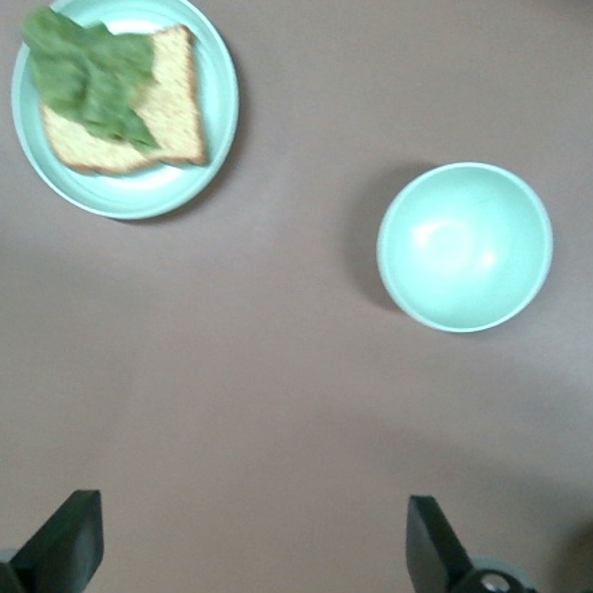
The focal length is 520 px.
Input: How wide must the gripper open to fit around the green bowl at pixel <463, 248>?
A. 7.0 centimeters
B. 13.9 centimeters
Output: B. 13.9 centimeters
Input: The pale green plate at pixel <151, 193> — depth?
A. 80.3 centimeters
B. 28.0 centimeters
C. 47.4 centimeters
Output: C. 47.4 centimeters
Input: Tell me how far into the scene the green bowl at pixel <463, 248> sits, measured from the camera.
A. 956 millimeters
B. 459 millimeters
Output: B. 459 millimeters
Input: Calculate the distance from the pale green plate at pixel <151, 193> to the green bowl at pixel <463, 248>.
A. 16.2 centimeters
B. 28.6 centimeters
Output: B. 28.6 centimeters
